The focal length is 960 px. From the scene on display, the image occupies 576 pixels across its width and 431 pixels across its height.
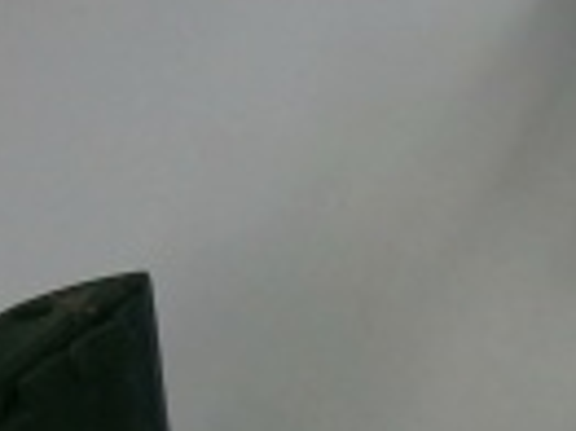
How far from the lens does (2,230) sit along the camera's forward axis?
263 millimetres

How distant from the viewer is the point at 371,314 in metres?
0.236

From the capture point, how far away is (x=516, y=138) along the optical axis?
257 mm

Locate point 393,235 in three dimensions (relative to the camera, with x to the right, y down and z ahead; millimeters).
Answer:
(27, 5, 246)

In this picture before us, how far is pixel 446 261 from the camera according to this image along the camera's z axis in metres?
0.240

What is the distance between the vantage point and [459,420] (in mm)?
218

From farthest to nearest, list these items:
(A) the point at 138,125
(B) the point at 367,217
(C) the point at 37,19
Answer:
(C) the point at 37,19, (A) the point at 138,125, (B) the point at 367,217

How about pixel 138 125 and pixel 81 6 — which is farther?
pixel 81 6

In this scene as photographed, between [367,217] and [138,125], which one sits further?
[138,125]

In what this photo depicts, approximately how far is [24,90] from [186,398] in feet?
0.339

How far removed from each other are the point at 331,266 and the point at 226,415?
0.045m

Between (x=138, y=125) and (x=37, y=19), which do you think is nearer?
(x=138, y=125)

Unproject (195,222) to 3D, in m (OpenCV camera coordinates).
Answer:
(-0.022, 0.002, 0.257)

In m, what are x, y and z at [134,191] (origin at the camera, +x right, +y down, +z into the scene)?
(-0.037, -0.006, 0.265)

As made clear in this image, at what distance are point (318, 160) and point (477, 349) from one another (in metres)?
0.069

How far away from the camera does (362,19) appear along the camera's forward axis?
286 mm

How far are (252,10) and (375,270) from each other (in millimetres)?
94

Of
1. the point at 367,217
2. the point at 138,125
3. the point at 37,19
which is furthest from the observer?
the point at 37,19

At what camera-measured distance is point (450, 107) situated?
0.870 feet

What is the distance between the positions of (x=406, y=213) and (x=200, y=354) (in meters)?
0.062

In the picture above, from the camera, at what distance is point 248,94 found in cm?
27.6

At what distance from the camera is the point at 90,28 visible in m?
0.295

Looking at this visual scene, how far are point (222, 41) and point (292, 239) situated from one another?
69 mm
